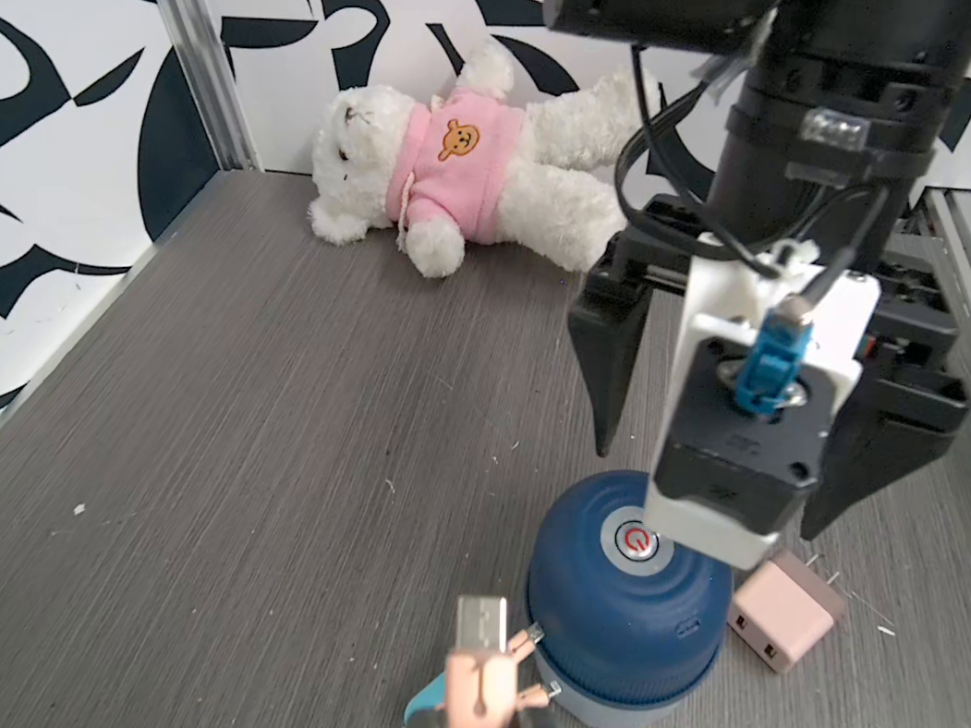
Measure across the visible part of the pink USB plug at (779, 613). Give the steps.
True size ≈ 5.0 cm
Edges: (749, 645), (816, 575)
Apparent size = √((816 - 749)² + (645 - 575)²) = 97 px
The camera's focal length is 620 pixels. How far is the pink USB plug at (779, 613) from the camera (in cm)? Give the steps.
Depth = focal length · true size / apparent size = 620 · 5.0 / 97 = 32.0 cm
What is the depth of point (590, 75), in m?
0.59
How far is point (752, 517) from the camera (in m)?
0.15
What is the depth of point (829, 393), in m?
0.16
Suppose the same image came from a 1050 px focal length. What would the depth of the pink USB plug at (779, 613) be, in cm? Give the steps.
Depth = focal length · true size / apparent size = 1050 · 5.0 / 97 = 54.1 cm
